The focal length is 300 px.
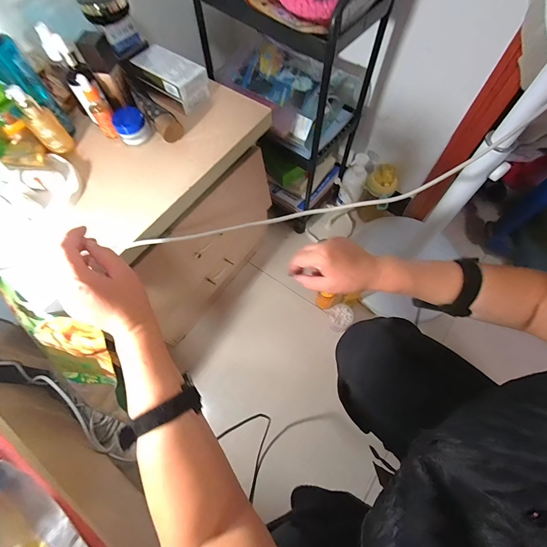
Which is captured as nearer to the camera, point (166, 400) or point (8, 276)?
point (166, 400)

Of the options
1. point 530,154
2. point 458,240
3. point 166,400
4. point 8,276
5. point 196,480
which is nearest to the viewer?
point 196,480

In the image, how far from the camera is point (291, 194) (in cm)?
87.8

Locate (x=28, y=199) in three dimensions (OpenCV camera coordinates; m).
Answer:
(-0.356, -0.107, 0.433)

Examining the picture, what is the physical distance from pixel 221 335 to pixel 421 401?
0.54 metres

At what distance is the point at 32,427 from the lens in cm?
58.9

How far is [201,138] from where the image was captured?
514 millimetres

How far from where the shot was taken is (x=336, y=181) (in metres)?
0.78

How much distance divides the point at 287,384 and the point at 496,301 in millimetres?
516

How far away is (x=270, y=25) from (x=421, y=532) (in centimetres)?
64.5

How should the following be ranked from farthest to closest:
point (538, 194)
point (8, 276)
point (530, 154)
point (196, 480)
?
point (538, 194) → point (530, 154) → point (8, 276) → point (196, 480)

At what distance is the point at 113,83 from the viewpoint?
46.7cm

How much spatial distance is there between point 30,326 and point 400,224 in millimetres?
924

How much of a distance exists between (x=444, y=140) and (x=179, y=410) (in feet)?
2.50

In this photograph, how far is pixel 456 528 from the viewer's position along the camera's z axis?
0.674 feet

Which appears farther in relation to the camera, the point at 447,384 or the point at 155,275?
the point at 155,275

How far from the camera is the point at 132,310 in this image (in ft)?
1.07

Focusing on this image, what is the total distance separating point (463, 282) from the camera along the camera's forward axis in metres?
0.39

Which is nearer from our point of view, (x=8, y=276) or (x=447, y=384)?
(x=447, y=384)

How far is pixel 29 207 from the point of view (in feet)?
1.42

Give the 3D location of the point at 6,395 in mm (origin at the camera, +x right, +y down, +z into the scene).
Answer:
(-528, 242, 589)

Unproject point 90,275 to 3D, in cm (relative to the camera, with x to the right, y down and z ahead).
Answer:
(-18.6, 0.2, 30.4)

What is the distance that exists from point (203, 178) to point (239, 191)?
0.495 ft
